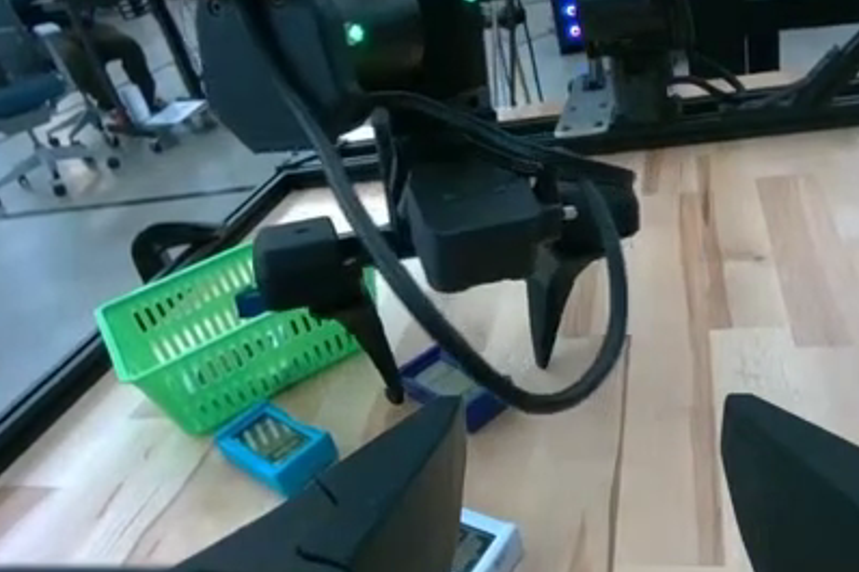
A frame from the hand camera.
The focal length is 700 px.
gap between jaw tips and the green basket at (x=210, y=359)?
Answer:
About 32.6 cm from the green basket at (x=210, y=359).
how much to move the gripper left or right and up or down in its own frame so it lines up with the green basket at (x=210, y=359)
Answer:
It's 18.7 cm to the left and 10.5 cm down.
